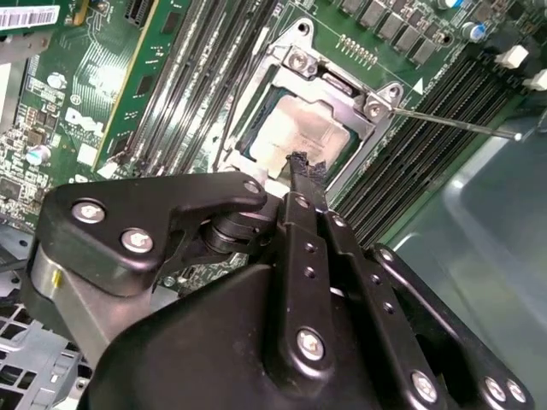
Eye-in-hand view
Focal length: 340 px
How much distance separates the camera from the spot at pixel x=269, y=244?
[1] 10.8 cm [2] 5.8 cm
1
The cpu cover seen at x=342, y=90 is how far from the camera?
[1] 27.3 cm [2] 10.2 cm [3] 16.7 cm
3
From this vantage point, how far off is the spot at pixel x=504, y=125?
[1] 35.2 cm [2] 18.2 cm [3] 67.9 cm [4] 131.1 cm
2
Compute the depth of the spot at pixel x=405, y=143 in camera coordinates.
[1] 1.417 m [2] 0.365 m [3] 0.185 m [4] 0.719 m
3
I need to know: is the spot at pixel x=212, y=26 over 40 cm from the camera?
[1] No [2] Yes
1
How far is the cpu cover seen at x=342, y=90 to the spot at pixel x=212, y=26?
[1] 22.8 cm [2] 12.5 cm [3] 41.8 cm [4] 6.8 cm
4
